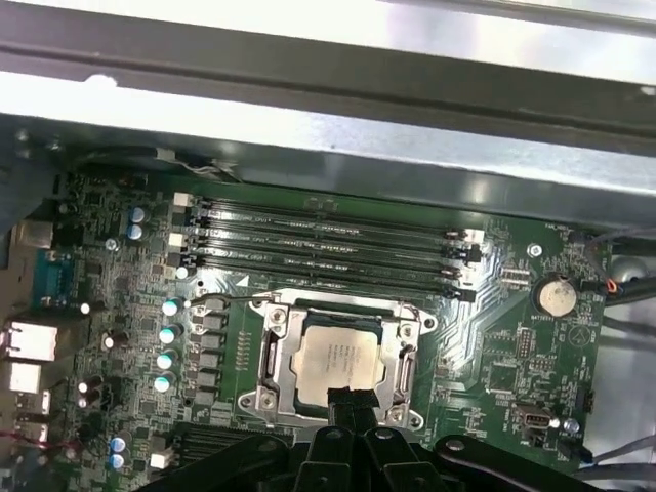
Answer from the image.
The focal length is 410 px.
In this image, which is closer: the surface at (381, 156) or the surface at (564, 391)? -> the surface at (381, 156)
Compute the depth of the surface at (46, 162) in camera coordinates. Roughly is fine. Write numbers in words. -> seventeen centimetres
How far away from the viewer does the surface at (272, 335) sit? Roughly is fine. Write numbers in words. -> twenty-two centimetres
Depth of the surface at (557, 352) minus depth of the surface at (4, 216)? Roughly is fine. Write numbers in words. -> seven centimetres
